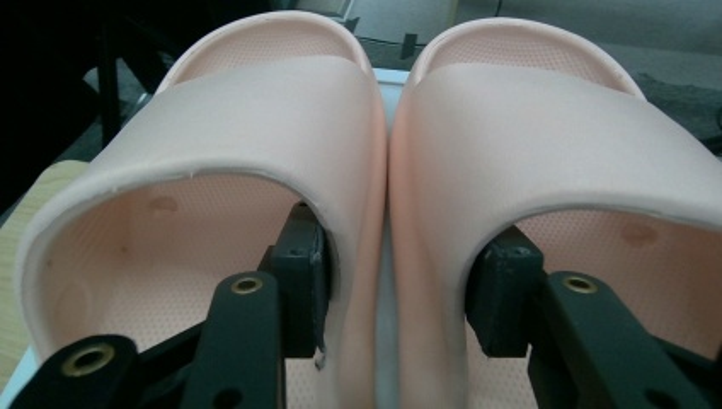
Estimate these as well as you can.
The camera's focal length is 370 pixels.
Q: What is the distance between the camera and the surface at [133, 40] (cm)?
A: 136.9
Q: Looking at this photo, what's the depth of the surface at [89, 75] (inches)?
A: 52.8
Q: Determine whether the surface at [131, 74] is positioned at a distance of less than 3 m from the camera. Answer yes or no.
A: Yes.
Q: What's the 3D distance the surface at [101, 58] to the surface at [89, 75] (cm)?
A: 8.4
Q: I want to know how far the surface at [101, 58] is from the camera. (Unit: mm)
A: 1317
